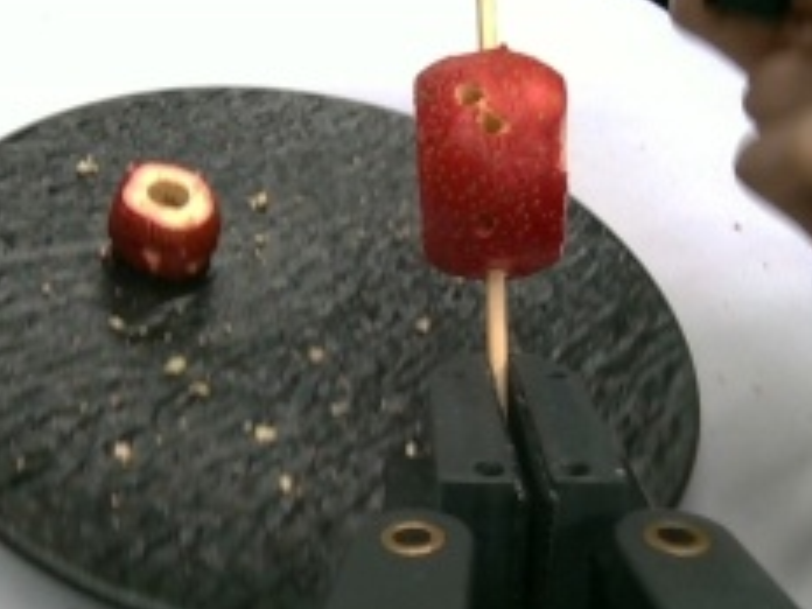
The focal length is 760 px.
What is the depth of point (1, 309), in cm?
17.9
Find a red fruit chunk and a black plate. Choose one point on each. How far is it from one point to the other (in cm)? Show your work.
Red fruit chunk: at (491, 92), depth ≈ 9.0 cm
Black plate: at (113, 470), depth ≈ 15.8 cm
Gap in the image plane ≈ 9.0 cm
Depth gap = 15.8 − 9.0 = 6.8 cm
Straight-line distance = √(gap in the image plane² + depth gap²) = √(9.0² + 6.8²) = 11.3 cm
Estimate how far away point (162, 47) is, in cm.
32.0
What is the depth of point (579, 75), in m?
0.412
